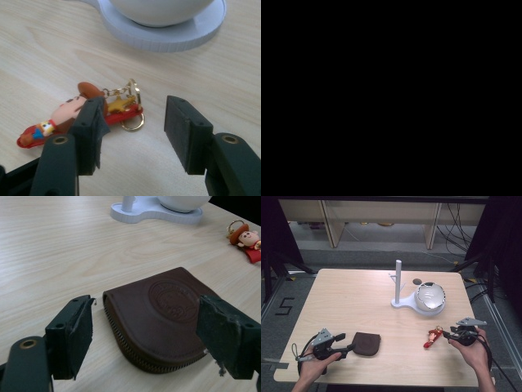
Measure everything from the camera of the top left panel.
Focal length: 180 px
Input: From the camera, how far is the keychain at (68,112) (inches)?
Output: It's about 5.3 inches away.
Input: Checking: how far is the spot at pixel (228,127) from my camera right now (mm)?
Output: Its depth is about 172 millimeters.
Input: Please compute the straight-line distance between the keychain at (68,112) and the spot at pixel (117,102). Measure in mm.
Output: It's about 46 millimeters.
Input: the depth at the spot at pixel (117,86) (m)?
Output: The depth is 0.189 meters.
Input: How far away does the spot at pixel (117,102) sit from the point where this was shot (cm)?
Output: Around 16.3 centimeters.
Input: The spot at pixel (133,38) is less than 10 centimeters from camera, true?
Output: no
